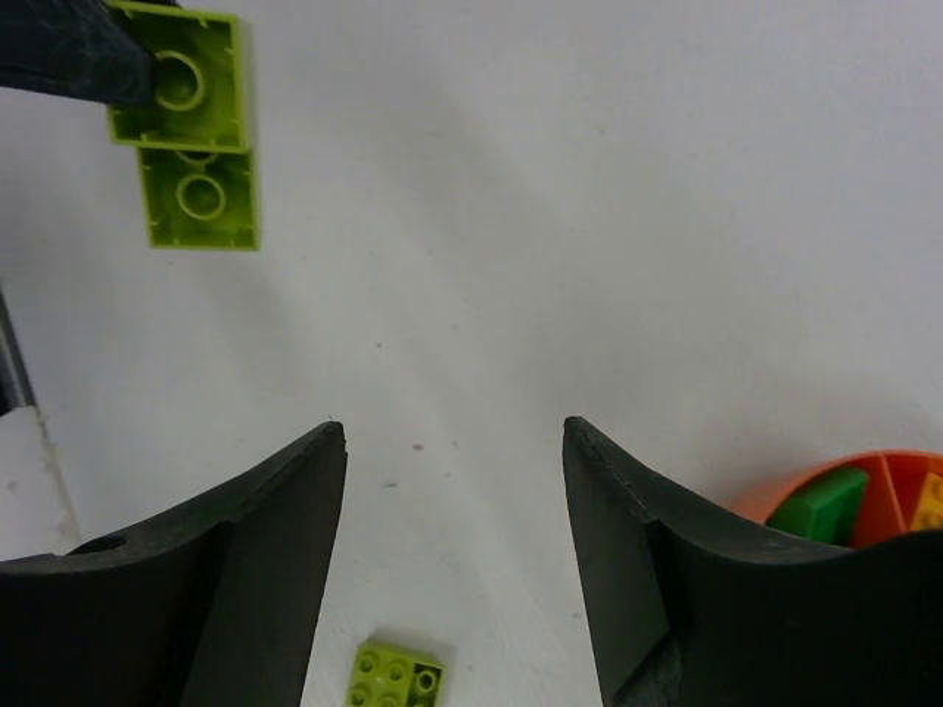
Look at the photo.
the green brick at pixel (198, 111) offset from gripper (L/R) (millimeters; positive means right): -66
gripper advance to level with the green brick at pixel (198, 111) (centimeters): 6
